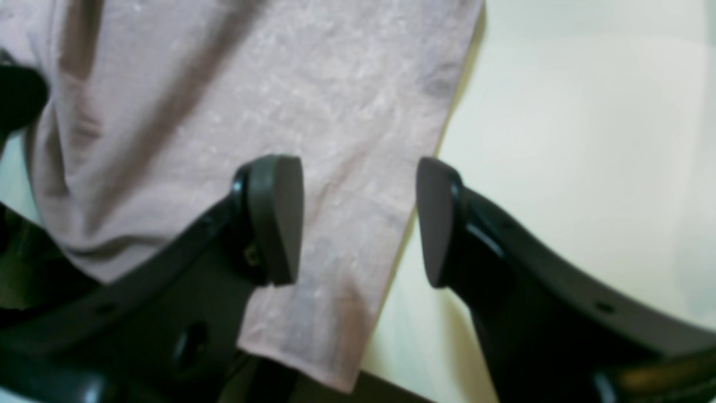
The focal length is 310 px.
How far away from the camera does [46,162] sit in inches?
6.98

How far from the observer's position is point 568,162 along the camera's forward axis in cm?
17.2

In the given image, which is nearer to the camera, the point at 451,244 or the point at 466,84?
the point at 451,244

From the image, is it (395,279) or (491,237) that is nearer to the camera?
(491,237)

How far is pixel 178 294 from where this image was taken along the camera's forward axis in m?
0.063

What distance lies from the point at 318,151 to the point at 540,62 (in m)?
0.140

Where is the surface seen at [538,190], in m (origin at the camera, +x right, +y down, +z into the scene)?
(0.100, -0.007, 0.170)

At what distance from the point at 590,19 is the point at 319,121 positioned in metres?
0.174

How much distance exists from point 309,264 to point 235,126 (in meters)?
0.092

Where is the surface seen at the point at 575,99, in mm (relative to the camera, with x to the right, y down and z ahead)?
(125, -59, 176)

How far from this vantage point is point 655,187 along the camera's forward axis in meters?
0.170

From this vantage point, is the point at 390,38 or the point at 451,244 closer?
the point at 451,244

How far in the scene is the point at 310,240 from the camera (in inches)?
6.59

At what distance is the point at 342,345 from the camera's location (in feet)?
0.525

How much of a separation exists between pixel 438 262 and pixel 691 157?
0.191 metres

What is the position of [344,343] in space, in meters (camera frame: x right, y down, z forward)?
(-0.008, 0.074, 0.160)

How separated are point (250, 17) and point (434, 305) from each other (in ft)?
0.657

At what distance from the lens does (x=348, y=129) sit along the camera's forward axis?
0.572ft

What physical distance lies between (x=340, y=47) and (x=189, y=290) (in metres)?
0.161

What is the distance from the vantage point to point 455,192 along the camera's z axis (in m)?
0.083

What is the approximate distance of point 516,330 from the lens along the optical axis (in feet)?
0.217
